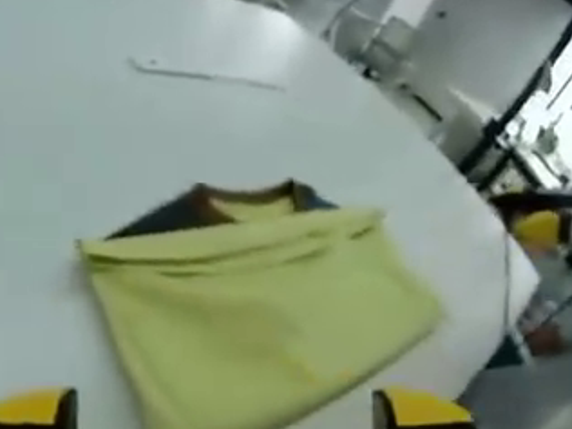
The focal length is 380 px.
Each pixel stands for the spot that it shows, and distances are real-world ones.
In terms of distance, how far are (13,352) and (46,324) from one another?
3.1 centimetres

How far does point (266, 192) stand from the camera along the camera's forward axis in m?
0.425

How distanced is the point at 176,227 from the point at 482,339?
16.62 inches

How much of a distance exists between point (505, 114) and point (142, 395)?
115.4cm

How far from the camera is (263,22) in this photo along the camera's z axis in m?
1.042

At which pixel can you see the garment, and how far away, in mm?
(252, 317), 293 mm

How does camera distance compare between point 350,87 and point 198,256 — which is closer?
point 198,256

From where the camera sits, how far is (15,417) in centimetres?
6.9

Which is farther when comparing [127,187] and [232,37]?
[232,37]

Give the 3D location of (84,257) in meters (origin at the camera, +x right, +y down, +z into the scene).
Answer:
(-0.141, 0.030, 0.243)

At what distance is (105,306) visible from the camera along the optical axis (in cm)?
23.3

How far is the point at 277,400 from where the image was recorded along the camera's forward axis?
0.811 feet

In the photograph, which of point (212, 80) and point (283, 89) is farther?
point (283, 89)

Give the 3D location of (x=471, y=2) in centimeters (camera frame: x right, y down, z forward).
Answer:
(251.3, -270.8, 401.4)

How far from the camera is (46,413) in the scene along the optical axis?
0.074 meters

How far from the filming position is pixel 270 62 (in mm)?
778

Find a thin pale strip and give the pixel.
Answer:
[207,76]

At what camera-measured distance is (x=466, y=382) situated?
38.3 centimetres

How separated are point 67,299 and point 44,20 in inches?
21.13
